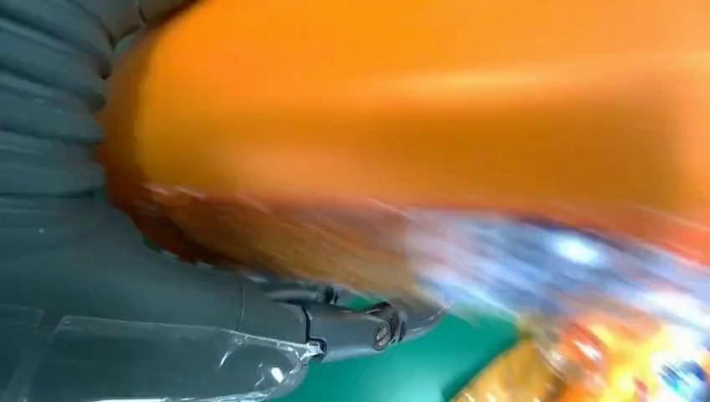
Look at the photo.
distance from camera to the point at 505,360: 35 centimetres.
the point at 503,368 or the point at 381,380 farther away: The point at 503,368.
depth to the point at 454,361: 32 centimetres.
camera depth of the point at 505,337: 35 centimetres.
